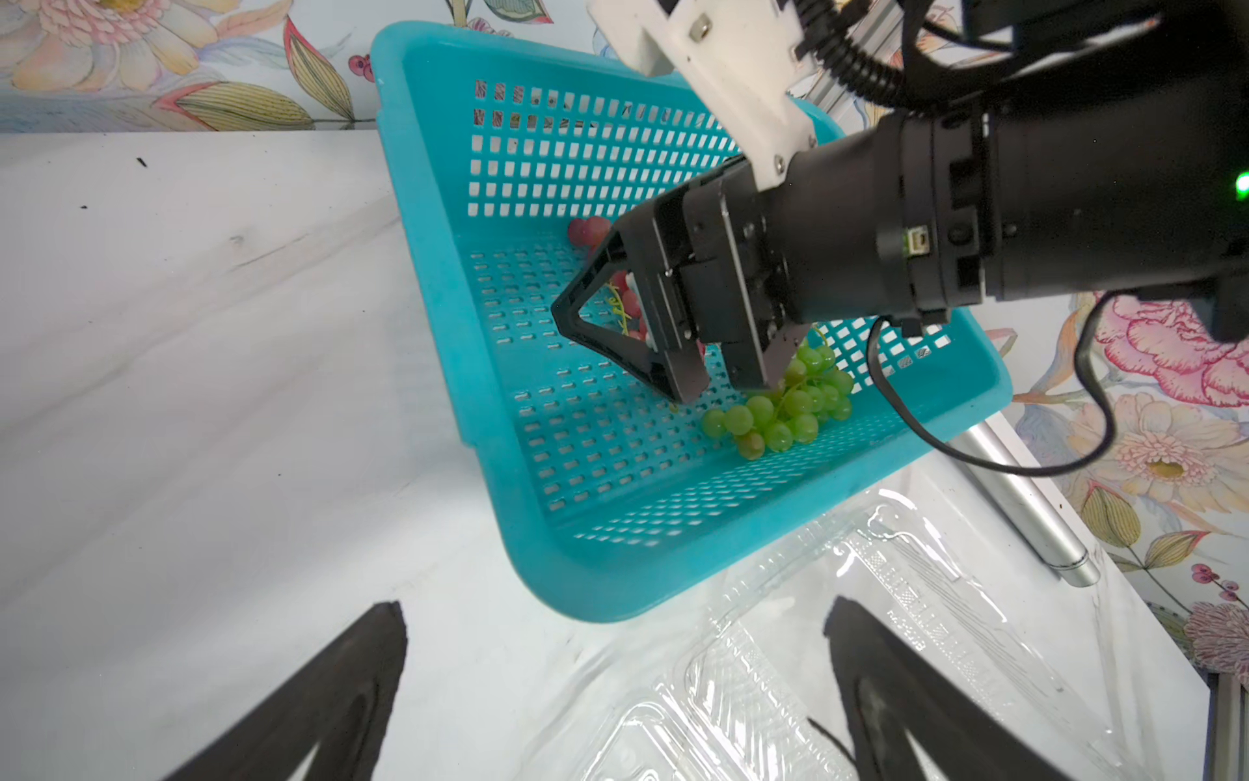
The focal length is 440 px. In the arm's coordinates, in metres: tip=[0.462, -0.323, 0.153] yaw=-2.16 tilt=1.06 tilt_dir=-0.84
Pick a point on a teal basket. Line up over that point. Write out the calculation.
Teal basket: pixel (531, 137)
Where the gripper would land: (503, 647)
Error right in the picture ≈ -0.028 m (measured in the arm's xy plane; from this camera angle, the point appears right of the landing spot)
Error up in the picture ≈ 0.251 m
Picture right, in the arm's axes = (cos(yaw), sin(yaw)) = (cos(-2.16), sin(-2.16)) = (-0.556, -0.831)
Picture up, in the arm's axes = (-sin(yaw), cos(yaw)) = (0.831, -0.556)
Move = error right * picture right + error up * picture up = -0.028 * (-0.556, -0.831) + 0.251 * (0.831, -0.556) = (0.224, -0.116) m
Goal = tip + move = (0.462, -0.323) + (0.224, -0.116) = (0.686, -0.439) m
Distance to move = sqrt(0.224^2 + (-0.116)^2) = 0.252 m
Lined up before the move (within 0.02 m)? 0.252 >= 0.02, so no
